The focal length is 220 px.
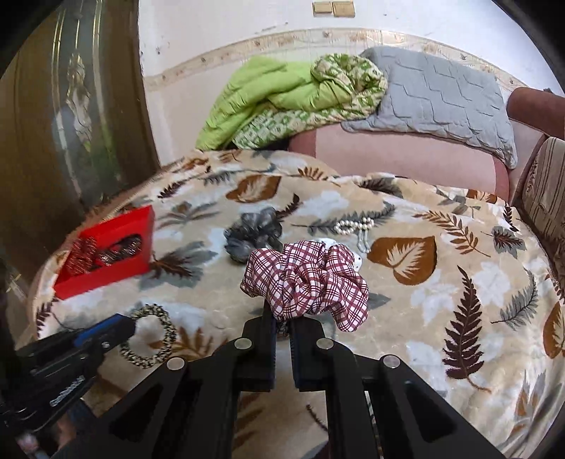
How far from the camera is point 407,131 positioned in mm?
497

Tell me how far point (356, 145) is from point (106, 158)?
112.8 cm

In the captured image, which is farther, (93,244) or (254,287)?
(93,244)

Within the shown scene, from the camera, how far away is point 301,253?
12.1cm

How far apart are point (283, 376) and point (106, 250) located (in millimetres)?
388

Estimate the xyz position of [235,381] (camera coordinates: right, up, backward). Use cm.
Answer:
(-1.4, -4.5, -6.1)

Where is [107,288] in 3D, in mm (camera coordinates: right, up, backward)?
(-304, -79, -292)

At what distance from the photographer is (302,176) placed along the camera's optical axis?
0.547 m

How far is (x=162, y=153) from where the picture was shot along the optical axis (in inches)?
42.97

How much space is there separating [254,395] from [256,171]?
0.563 m

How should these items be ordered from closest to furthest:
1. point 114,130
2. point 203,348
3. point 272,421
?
point 272,421 → point 203,348 → point 114,130

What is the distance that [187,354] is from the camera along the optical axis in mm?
205

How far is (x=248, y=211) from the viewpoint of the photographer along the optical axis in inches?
18.59

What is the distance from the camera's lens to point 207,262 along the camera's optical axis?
35.0 cm

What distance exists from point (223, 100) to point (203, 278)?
2.480 ft

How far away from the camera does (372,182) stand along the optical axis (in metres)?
0.543

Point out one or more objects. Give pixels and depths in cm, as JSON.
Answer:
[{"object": "plaid scrunchie", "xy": [307, 279], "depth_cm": 11.0}]

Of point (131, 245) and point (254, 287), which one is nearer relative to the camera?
point (254, 287)
